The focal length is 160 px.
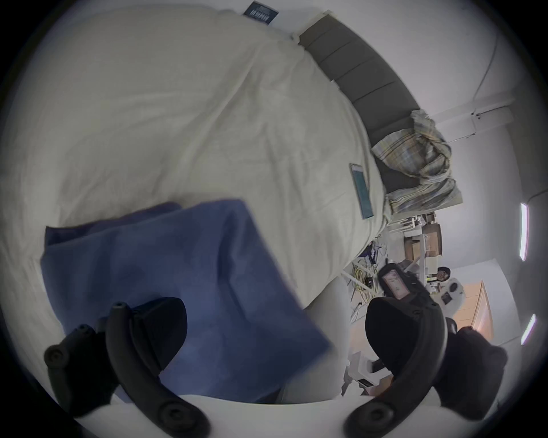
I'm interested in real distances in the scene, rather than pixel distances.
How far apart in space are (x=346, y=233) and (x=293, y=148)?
8.25 inches

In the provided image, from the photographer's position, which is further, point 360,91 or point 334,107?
point 360,91

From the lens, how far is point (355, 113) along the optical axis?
50.7 centimetres

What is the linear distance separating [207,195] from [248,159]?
8.1cm

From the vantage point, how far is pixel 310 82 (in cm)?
38.5

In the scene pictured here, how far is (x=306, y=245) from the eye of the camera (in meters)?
0.25

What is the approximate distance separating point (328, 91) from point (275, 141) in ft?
1.42

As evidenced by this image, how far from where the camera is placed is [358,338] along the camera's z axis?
134.9 cm

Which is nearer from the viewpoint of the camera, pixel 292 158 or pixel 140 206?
pixel 140 206

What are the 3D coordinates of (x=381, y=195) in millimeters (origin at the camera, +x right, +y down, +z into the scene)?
(384, -87, 499)

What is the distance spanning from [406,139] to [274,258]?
1.994 ft

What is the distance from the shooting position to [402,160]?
431 mm

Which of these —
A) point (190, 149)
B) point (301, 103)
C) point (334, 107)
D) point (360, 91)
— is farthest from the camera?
point (360, 91)

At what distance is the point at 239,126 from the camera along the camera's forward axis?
0.691 ft

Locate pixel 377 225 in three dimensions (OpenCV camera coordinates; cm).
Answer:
(34.5, 2.0, 47.3)

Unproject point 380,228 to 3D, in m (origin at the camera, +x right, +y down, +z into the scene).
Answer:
(0.373, 0.031, 0.495)

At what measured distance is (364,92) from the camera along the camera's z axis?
46.6 centimetres

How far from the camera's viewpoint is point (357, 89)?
0.48m

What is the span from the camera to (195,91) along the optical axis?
0.17 metres

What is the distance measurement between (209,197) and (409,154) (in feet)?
2.06

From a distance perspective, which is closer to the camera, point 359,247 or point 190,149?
point 190,149

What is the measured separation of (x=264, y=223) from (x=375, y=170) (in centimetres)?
51.3

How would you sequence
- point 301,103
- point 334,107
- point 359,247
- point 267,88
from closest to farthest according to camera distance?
point 267,88
point 301,103
point 359,247
point 334,107
